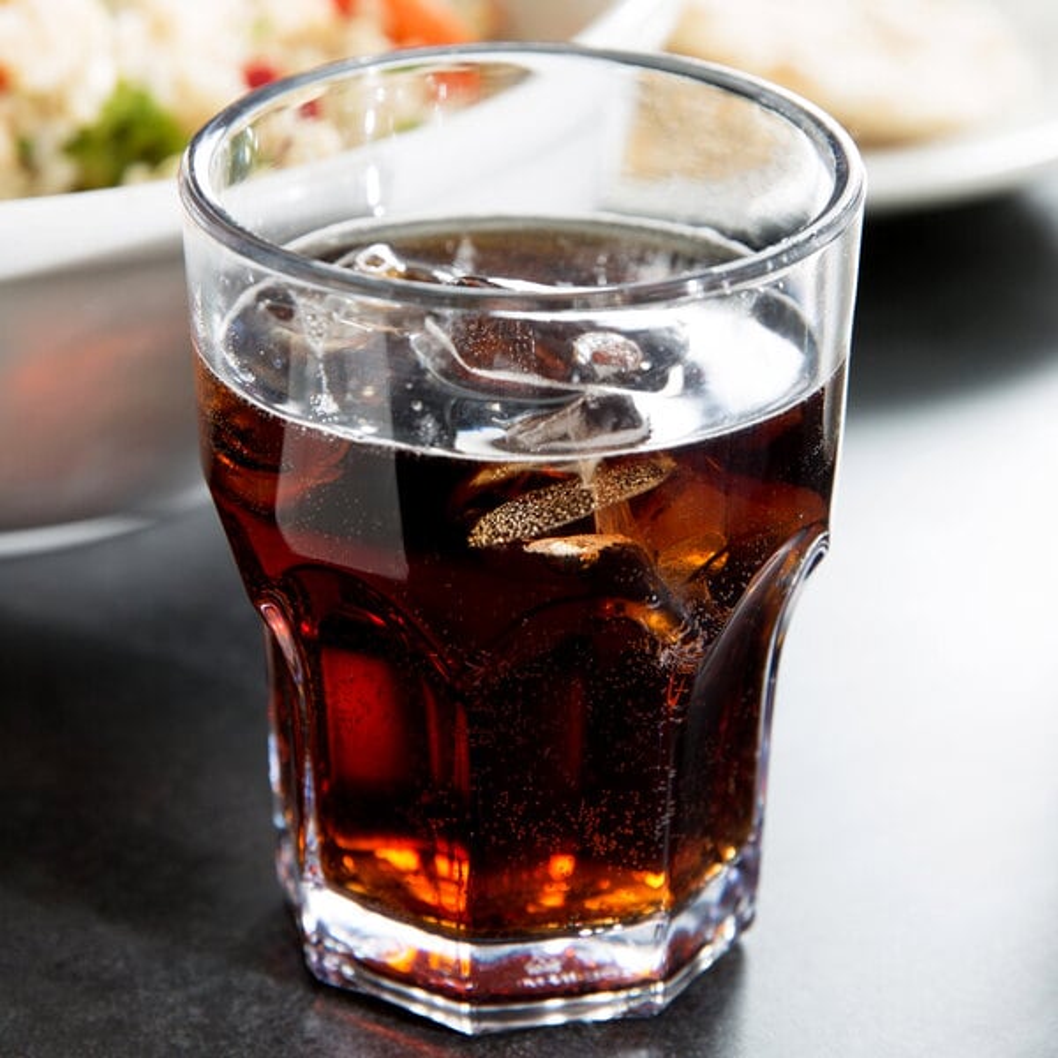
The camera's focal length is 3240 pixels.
How much distance separates the camera from the glass rim in cm? Return JSON.
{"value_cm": 37.7}
How much does the glass rim measure along its longest side in cm? Return JSON.
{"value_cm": 8.4}
Say which is nearer to the lens: the green lettuce piece located at column 124, row 138 or the ice cube located at column 568, row 501. Return JSON.
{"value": "ice cube"}
How long is the ice cube located at column 568, row 501 at its longest point in cm? Return JSON.
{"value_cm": 2.6}
how far is it the glass rim located at column 570, row 297 to the glass base located at column 522, row 963
Measure in cm. Return JSON.
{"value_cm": 9.9}
Check whether the width of the drinking glass is under 3 cm. Return JSON.
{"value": false}
How long is the glass base physically in cm? Return JSON.
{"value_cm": 5.7}
